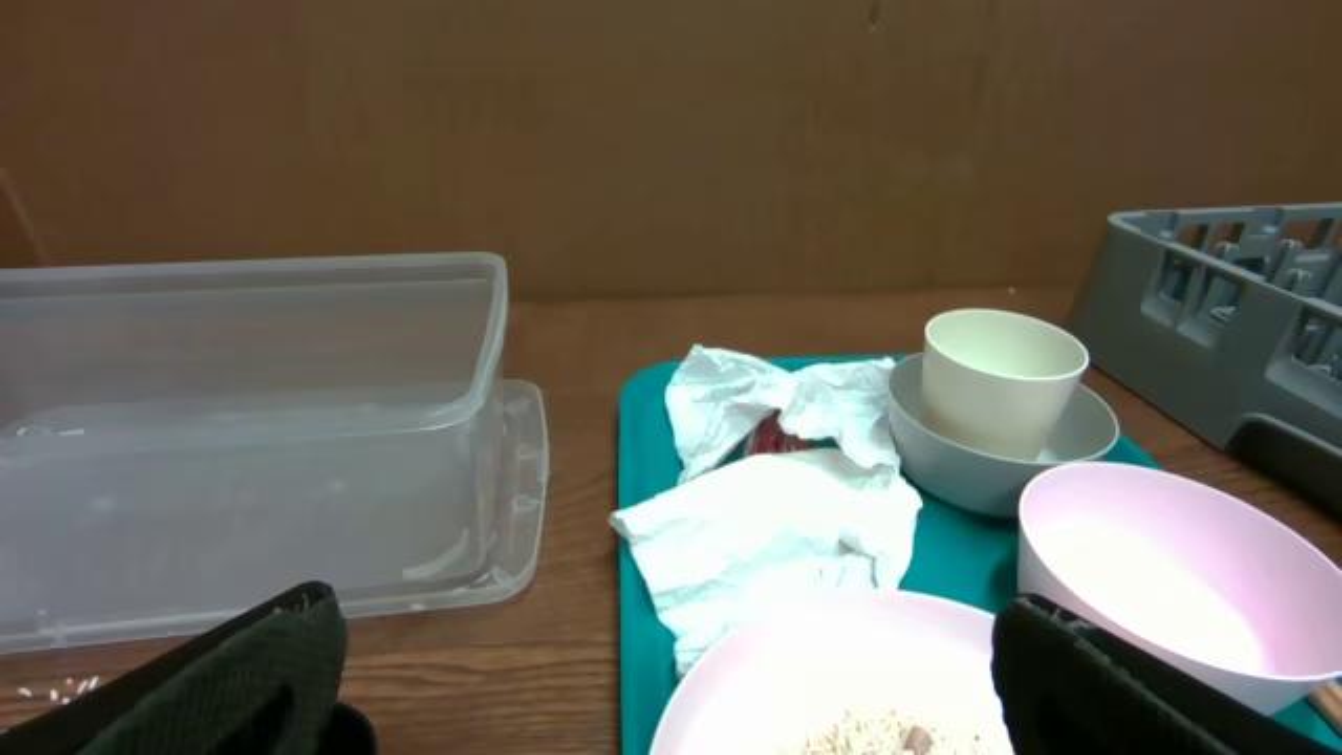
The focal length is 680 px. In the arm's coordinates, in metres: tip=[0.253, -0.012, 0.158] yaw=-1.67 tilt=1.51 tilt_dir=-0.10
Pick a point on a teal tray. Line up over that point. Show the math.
Teal tray: at (961, 569)
Spot straight below the gripper: below the picture
Gap right in the picture: about 0.145 m
Gap up in the picture: about 0.179 m
Picture right, in the arm's axes = (cos(yaw), sin(yaw)) = (cos(-1.67), sin(-1.67)) = (-0.099, -0.995)
Picture up, in the arm's axes = (-sin(yaw), cos(yaw)) = (0.995, -0.099)
Move = gap right * picture right + gap up * picture up = 0.145 * (-0.099, -0.995) + 0.179 * (0.995, -0.099) = (0.164, -0.162) m
New position = tip + move = (0.253, -0.012) + (0.164, -0.162) = (0.417, -0.174) m
Distance to move = sqrt(0.164^2 + (-0.162)^2) = 0.231 m
Lined up before the move (within 0.02 m)? 0.231 >= 0.02, so no
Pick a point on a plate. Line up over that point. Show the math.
Plate: at (873, 651)
Spot straight below the gripper: below the picture
Gap right in the picture: about 0.086 m
Gap up in the picture: about 0.124 m
Picture right, in the arm's axes = (cos(yaw), sin(yaw)) = (cos(-1.67), sin(-1.67)) = (-0.099, -0.995)
Picture up, in the arm's axes = (-sin(yaw), cos(yaw)) = (0.995, -0.099)
Move = gap right * picture right + gap up * picture up = 0.086 * (-0.099, -0.995) + 0.124 * (0.995, -0.099) = (0.115, -0.098) m
New position = tip + move = (0.253, -0.012) + (0.115, -0.098) = (0.368, -0.110) m
Distance to move = sqrt(0.115^2 + (-0.098)^2) = 0.151 m
Lined up before the move (within 0.02 m)? 0.151 >= 0.02, so no
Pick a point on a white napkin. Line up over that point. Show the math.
White napkin: at (781, 527)
Spot straight below the gripper: below the picture
Gap right in the picture: about 0.056 m
Gap up in the picture: about 0.191 m
Picture right, in the arm's axes = (cos(yaw), sin(yaw)) = (cos(-1.67), sin(-1.67)) = (-0.099, -0.995)
Picture up, in the arm's axes = (-sin(yaw), cos(yaw)) = (0.995, -0.099)
Move = gap right * picture right + gap up * picture up = 0.056 * (-0.099, -0.995) + 0.191 * (0.995, -0.099) = (0.185, -0.075) m
New position = tip + move = (0.253, -0.012) + (0.185, -0.075) = (0.438, -0.087) m
Distance to move = sqrt(0.185^2 + (-0.075)^2) = 0.200 m
Lined up before the move (within 0.02 m)? 0.200 >= 0.02, so no
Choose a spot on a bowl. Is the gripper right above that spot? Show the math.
Bowl: at (1154, 554)
Spot straight below the gripper: below the picture
Gap right in the picture: about 0.233 m
Gap up in the picture: about 0.174 m
Picture right, in the arm's axes = (cos(yaw), sin(yaw)) = (cos(-1.67), sin(-1.67)) = (-0.099, -0.995)
Picture up, in the arm's axes = (-sin(yaw), cos(yaw)) = (0.995, -0.099)
Move = gap right * picture right + gap up * picture up = 0.233 * (-0.099, -0.995) + 0.174 * (0.995, -0.099) = (0.150, -0.249) m
New position = tip + move = (0.253, -0.012) + (0.150, -0.249) = (0.403, -0.261) m
Distance to move = sqrt(0.150^2 + (-0.249)^2) = 0.291 m
Lined up (within 0.02 m)? 0.291 >= 0.02, so no
